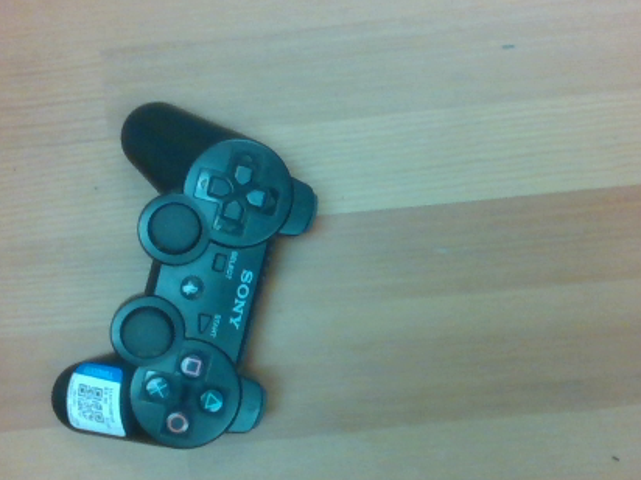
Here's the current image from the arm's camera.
- Find the black gamepad and give the pixel. (Use "missing" if it's out of view.)
- column 192, row 303
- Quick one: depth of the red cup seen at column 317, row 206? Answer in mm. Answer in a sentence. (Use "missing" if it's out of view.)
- missing
